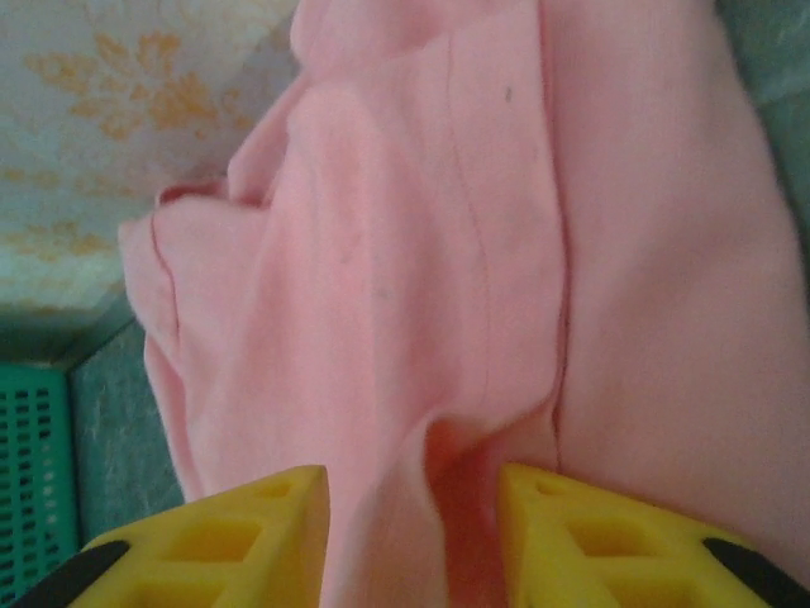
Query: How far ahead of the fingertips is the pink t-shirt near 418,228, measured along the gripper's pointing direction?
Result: 0.028 metres
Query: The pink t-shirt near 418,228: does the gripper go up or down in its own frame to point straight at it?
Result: up
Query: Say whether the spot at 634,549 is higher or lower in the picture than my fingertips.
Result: lower
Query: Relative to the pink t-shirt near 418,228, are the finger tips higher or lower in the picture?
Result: lower
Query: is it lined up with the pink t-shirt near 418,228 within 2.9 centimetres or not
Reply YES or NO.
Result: NO
